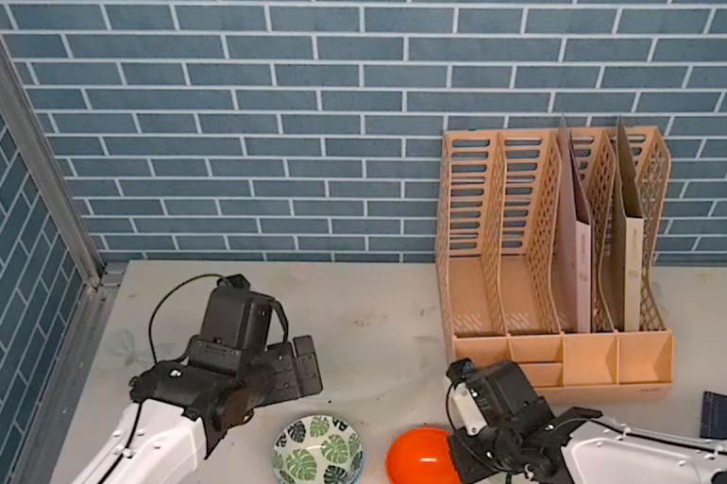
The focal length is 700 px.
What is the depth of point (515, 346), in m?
1.032
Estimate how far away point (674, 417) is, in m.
1.043
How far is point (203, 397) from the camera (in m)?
0.578
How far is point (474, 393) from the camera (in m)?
0.777
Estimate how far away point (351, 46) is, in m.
0.953
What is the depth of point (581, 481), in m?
0.671
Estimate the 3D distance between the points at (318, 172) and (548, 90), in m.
0.372
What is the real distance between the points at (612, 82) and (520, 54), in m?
0.143
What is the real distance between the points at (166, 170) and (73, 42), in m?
0.226
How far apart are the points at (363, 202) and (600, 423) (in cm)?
63.7
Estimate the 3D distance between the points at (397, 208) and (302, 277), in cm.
21.0
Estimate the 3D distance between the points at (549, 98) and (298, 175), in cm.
40.5
